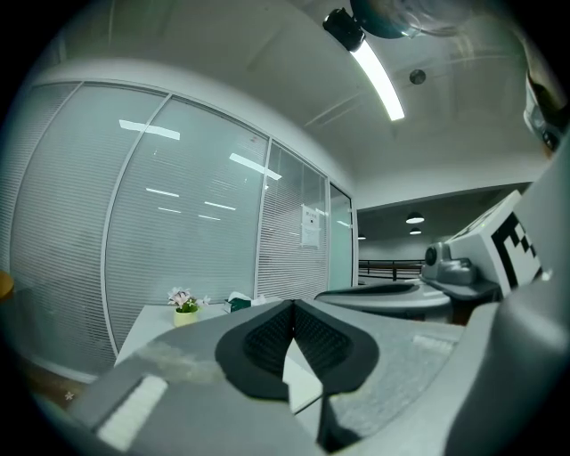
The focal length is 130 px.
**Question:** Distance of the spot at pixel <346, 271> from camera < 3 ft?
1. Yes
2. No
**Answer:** 2

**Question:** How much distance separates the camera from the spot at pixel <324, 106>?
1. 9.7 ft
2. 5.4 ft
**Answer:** 2

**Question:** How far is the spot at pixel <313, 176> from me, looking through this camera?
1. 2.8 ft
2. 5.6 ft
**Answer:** 2

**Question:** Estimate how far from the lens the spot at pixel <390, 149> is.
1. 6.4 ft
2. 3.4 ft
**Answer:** 1

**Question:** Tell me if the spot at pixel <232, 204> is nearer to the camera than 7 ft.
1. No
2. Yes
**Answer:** 2

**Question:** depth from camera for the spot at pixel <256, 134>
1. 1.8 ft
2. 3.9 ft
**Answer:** 2

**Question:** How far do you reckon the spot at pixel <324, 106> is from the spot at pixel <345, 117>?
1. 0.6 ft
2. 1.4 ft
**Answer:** 2

